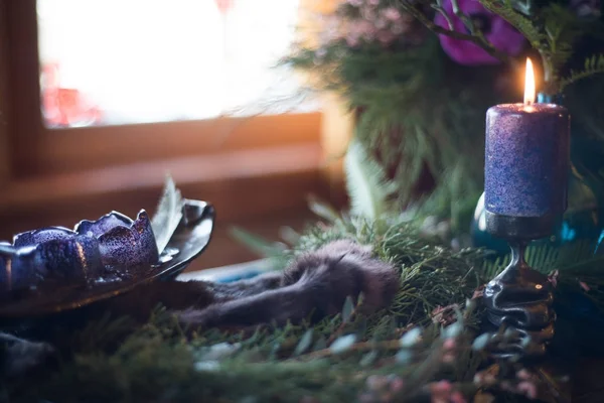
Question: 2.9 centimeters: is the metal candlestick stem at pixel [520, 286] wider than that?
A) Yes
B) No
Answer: A

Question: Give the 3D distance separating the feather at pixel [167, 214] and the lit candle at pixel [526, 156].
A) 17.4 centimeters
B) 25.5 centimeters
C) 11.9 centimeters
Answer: B

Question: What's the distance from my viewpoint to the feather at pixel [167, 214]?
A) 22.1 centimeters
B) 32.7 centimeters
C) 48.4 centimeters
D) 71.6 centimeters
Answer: D

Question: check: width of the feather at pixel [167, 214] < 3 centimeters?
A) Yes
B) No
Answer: A

